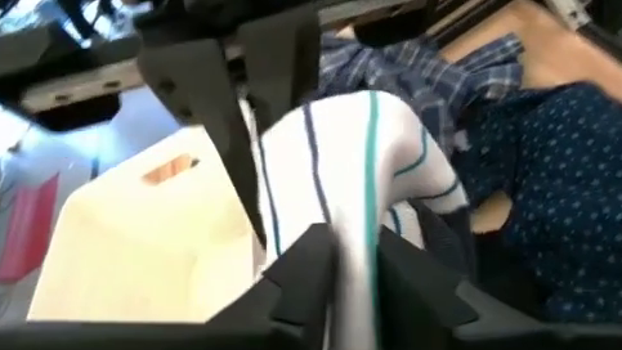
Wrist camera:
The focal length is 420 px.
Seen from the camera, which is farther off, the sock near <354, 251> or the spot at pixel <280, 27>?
The spot at pixel <280, 27>.
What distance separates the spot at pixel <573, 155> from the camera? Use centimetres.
36.3 centimetres.
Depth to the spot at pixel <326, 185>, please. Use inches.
4.3 inches.
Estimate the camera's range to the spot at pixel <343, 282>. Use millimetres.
93 millimetres.
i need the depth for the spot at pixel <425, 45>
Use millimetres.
540 millimetres.
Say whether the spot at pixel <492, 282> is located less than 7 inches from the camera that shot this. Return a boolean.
False
